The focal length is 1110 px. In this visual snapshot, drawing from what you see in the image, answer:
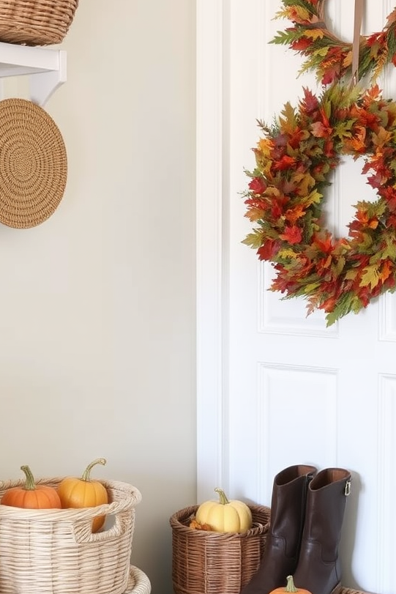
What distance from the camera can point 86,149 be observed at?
2.60m

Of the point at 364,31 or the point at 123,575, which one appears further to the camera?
the point at 364,31

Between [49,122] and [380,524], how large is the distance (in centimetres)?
122

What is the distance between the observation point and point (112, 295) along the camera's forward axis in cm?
269

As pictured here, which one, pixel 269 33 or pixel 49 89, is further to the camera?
pixel 269 33

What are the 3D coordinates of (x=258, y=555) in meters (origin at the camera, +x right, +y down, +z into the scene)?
(0.15, 0.62, 2.65)

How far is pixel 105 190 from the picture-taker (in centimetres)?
266

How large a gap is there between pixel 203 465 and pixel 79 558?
856mm

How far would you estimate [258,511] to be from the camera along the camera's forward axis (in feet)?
9.16

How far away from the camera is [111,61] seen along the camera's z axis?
105 inches

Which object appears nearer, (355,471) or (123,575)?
(123,575)

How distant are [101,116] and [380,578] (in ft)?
4.22

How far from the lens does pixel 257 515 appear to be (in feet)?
9.15

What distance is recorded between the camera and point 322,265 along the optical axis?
8.51 ft

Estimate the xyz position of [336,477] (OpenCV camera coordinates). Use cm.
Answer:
(33, 43, 264)

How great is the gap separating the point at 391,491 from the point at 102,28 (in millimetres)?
1290

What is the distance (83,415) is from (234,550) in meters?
0.48

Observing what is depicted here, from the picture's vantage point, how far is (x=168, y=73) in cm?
283

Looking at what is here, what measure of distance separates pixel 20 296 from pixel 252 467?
0.83 m

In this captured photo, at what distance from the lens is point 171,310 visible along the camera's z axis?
286cm

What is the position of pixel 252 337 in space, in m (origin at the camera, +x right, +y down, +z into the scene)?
(0.14, 0.10, 2.88)
